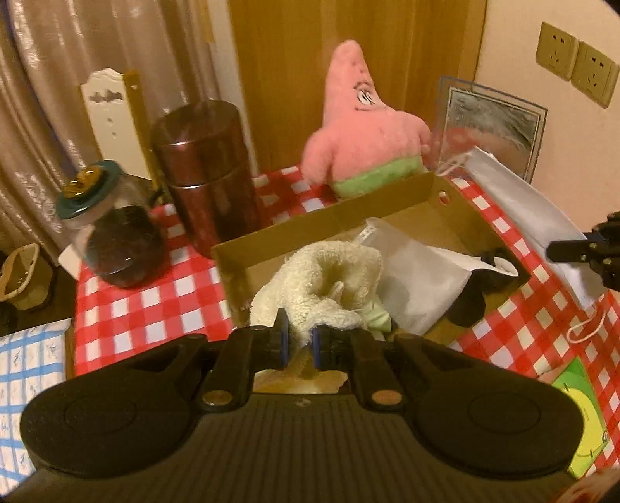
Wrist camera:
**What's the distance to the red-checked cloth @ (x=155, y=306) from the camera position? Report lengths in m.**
0.348 m.

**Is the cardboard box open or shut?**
It's open.

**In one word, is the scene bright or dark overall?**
Bright

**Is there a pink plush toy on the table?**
Yes, there is.

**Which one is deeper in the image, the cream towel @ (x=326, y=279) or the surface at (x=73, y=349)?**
The surface at (x=73, y=349).

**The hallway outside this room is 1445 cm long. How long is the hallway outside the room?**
1445 cm

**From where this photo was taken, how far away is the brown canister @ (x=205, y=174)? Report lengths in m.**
0.291 m.

